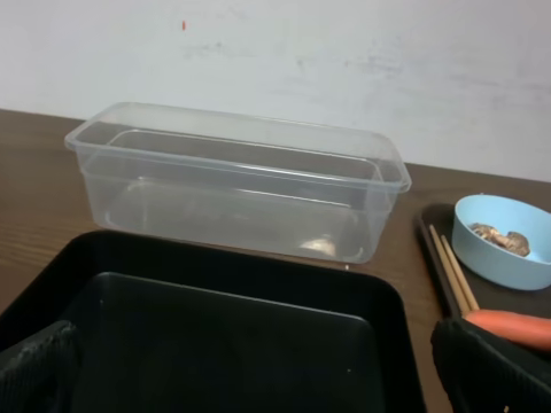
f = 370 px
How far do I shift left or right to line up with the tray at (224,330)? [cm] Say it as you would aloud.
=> Three centimetres left.
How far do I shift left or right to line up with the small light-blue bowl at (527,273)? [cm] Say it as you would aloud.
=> Twenty-four centimetres right.
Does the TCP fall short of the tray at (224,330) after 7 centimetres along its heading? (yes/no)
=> Yes.
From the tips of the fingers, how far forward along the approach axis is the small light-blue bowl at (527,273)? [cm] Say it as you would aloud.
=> Twenty-one centimetres.
